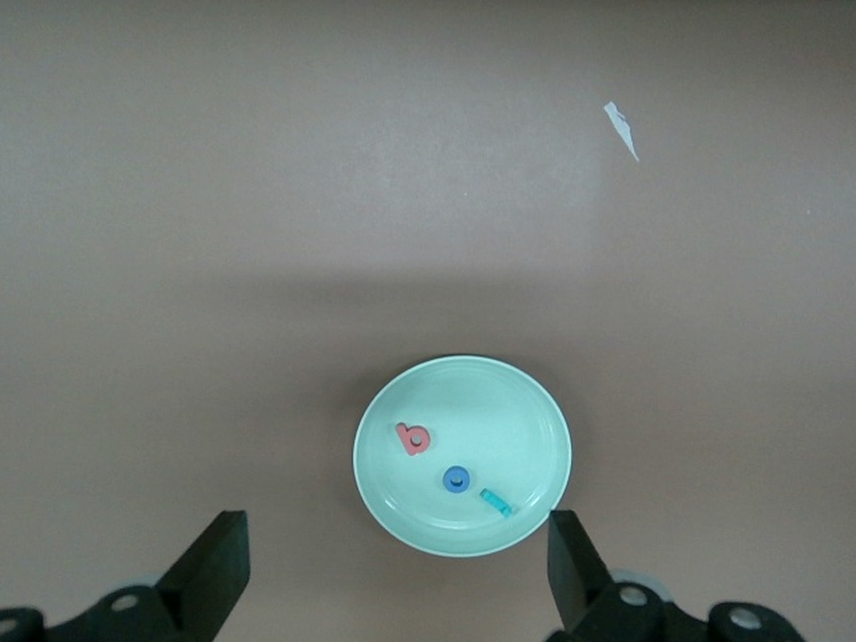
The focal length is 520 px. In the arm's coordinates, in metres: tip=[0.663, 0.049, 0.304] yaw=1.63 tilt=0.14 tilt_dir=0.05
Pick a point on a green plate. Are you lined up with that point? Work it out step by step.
Green plate: pixel (535, 415)
Going straight down, the gripper lands at: (421, 317)
Error right in the picture ≈ 0.104 m
Error up in the picture ≈ -0.091 m
Picture right, in the arm's axes = (cos(yaw), sin(yaw)) = (cos(1.63), sin(1.63)) = (-0.059, 0.998)
Picture up, in the arm's axes = (-sin(yaw), cos(yaw)) = (-0.998, -0.059)
Move = error right * picture right + error up * picture up = 0.104 * (-0.059, 0.998) + (-0.091) * (-0.998, -0.059) = (0.085, 0.109) m
Target = tip + move = (0.663, 0.049) + (0.085, 0.109) = (0.748, 0.158) m
Length of the move = sqrt(0.085^2 + 0.109^2) = 0.138 m
Lined up (within 0.02 m)? 0.138 >= 0.02, so no
